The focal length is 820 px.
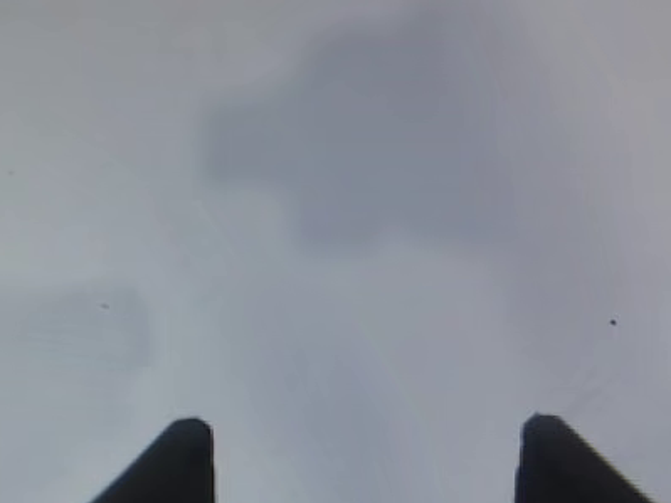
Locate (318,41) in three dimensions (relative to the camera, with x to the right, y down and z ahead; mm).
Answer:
(-5, -65, 256)

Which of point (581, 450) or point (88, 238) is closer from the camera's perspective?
point (581, 450)

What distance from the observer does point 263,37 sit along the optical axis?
25.4 centimetres

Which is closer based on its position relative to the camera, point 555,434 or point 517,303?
point 555,434

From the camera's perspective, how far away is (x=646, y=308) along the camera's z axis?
26.2 centimetres

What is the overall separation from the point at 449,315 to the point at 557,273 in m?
0.037

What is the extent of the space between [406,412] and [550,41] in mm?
126

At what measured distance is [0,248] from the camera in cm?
24.3

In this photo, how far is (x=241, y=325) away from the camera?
0.817 feet

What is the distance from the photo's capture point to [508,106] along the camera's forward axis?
0.855ft

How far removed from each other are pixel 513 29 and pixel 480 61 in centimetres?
1.5

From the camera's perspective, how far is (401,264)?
0.836ft

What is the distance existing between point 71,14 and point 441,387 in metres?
0.158

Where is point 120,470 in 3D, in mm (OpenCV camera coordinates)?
(-63, 64, 243)

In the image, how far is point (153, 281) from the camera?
0.247 meters

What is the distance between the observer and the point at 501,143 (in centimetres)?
26.0

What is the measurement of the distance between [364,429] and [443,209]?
72 mm

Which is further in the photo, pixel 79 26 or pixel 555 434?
pixel 79 26

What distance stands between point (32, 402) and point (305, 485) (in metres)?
0.083

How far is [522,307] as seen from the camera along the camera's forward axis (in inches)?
10.16

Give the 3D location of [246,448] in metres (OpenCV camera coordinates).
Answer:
(-0.027, 0.059, 0.247)
